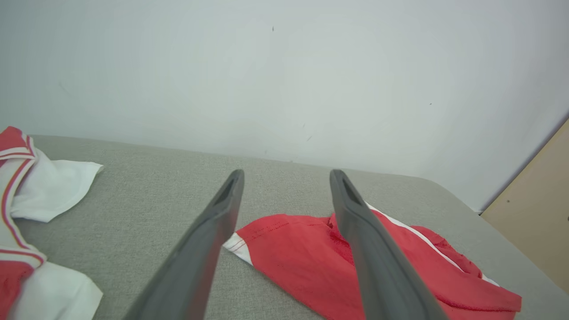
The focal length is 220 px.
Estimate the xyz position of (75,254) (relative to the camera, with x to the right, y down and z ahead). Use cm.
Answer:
(-18.9, 9.2, 18.9)

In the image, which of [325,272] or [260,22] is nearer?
[325,272]

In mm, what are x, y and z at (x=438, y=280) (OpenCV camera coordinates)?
(195, 157, 258)

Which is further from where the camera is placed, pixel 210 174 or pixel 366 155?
pixel 366 155

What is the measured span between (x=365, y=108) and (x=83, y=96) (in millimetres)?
699

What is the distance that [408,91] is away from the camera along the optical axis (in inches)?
25.64

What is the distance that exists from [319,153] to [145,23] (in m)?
0.537

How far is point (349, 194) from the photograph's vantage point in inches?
3.44

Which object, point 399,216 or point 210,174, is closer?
point 210,174

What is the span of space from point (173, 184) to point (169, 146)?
0.933 ft

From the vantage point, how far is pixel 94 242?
0.204 metres

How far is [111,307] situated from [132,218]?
0.093 meters

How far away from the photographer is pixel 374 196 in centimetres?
44.3

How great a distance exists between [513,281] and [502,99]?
0.758 meters

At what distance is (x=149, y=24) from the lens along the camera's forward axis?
0.413 meters

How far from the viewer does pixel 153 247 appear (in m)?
0.216

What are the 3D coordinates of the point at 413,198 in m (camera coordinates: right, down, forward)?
(0.311, 0.105, 0.504)

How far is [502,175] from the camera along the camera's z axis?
42.51 inches

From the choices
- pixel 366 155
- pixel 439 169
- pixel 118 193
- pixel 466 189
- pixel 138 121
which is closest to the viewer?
pixel 118 193

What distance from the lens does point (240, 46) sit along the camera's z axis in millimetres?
473

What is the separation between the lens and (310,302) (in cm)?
21.0

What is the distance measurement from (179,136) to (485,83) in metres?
1.007

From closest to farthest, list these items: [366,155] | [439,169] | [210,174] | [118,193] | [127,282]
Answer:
1. [127,282]
2. [118,193]
3. [210,174]
4. [366,155]
5. [439,169]
